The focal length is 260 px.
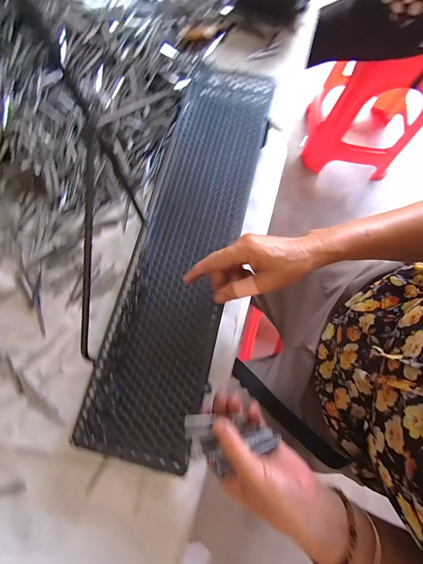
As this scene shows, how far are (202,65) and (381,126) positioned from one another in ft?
3.758

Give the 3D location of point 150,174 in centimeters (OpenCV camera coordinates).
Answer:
(-10.9, -19.2, 45.7)

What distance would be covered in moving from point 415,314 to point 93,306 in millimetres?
423

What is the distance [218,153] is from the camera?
0.406m

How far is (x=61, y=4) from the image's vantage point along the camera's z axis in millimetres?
479

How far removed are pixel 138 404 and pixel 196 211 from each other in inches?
10.60

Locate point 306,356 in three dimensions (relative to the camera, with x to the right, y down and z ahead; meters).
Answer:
(0.152, 0.119, 0.409)

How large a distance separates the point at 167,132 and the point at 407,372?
0.502m

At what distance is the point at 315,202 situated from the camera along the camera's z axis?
3.837 ft

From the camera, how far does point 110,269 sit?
1.383 feet

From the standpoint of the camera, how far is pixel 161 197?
39.1 centimetres

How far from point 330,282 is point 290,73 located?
1.153 metres

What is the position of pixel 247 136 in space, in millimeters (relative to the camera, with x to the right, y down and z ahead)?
(58, -235, 413)

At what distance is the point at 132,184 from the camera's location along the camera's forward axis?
1.490 feet

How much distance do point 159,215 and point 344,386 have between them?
13.97 inches

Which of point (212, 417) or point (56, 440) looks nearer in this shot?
point (212, 417)

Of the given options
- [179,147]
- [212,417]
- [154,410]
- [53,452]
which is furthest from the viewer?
[179,147]

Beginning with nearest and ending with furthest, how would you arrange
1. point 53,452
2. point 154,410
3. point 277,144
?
1. point 154,410
2. point 53,452
3. point 277,144

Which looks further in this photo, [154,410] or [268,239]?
[154,410]

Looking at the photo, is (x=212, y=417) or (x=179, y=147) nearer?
(x=212, y=417)

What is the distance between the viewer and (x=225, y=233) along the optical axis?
0.364m

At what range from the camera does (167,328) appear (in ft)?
1.084

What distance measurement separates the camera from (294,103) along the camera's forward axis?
47.14 inches
